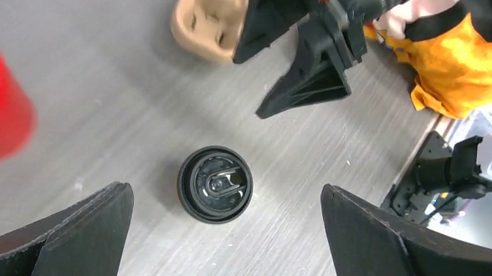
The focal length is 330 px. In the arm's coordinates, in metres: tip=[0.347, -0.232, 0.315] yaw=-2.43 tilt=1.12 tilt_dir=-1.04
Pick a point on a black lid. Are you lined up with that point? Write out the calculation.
Black lid: at (214, 181)
Going straight down, the gripper lands at: (144, 207)
Offset right in the picture ≈ 0.062 m
Offset up in the picture ≈ 0.026 m
Picture right, in the arm's axes = (cos(yaw), sin(yaw)) = (cos(-2.43), sin(-2.43)) = (-0.757, -0.653)
Picture up, in the arm's axes = (-sin(yaw), cos(yaw)) = (0.653, -0.757)
Move = offset right × picture right + offset up × picture up = 0.062 × (-0.757, -0.653) + 0.026 × (0.653, -0.757) = (-0.030, -0.060) m
Goal = tip + move = (0.347, -0.232) + (-0.030, -0.060) = (0.317, -0.292) m
Length of the move = √((-0.030)² + (-0.060)²) = 0.067 m
Lined up (within 0.02 m)? 0.067 ≥ 0.02, so no
